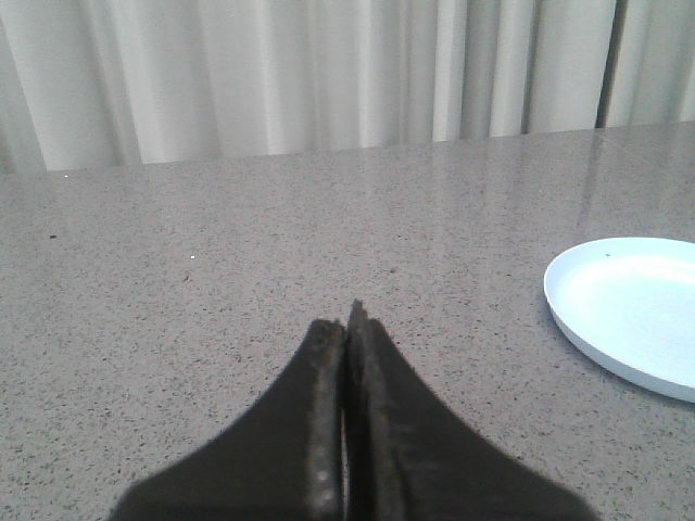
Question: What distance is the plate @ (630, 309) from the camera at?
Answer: 39.8 cm.

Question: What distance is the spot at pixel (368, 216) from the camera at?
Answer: 56.7 cm.

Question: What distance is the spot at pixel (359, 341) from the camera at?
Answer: 10.9 cm.

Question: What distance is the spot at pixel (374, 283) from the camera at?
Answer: 44.9 cm.

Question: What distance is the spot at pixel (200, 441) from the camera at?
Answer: 31.1 cm.

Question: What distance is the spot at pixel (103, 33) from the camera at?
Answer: 67.6 cm.

